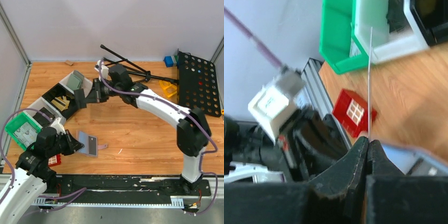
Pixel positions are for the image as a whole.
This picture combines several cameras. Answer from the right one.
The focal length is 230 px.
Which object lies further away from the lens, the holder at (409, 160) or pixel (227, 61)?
pixel (227, 61)
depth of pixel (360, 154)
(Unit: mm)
~114 millimeters
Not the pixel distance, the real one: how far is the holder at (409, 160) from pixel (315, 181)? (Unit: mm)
~226 millimeters
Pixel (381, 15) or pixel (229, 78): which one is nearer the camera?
pixel (381, 15)
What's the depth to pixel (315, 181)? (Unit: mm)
~83 millimeters
